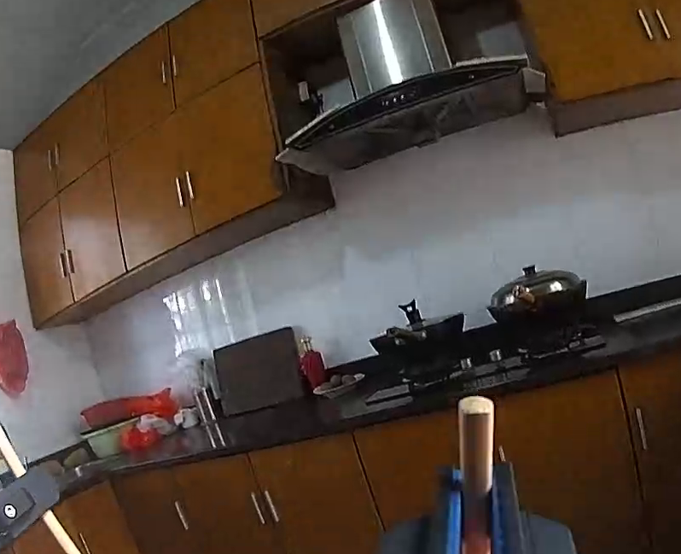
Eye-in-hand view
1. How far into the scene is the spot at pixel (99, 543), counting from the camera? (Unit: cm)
172.4
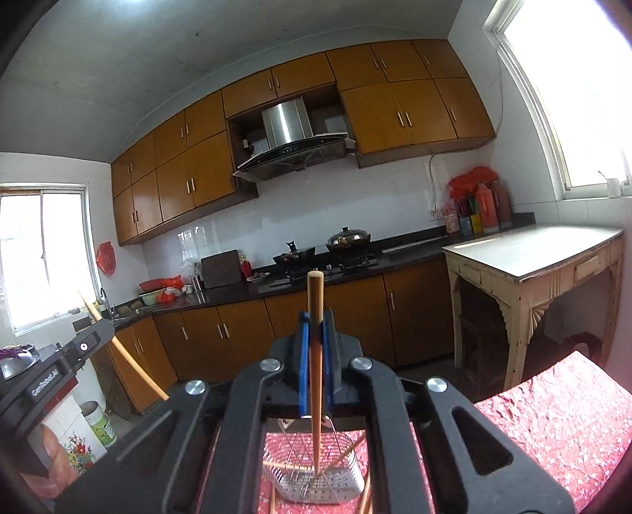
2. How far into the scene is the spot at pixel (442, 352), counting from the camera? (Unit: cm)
139.8
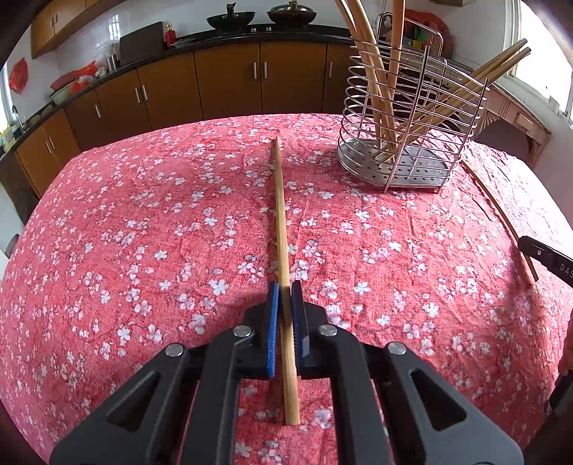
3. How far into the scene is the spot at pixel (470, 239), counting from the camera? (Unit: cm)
15.9
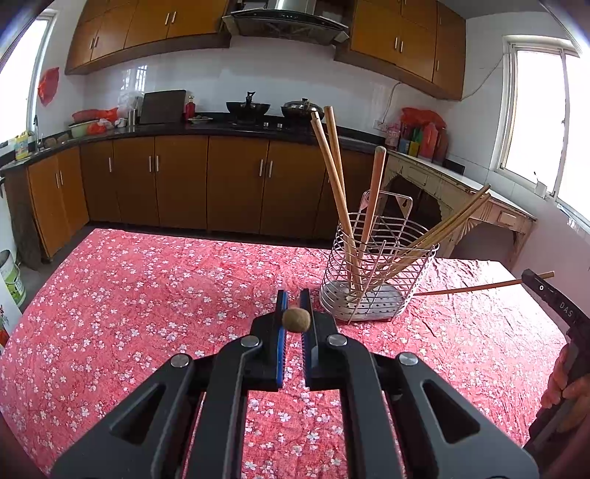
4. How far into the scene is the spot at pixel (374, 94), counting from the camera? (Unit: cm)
165.1
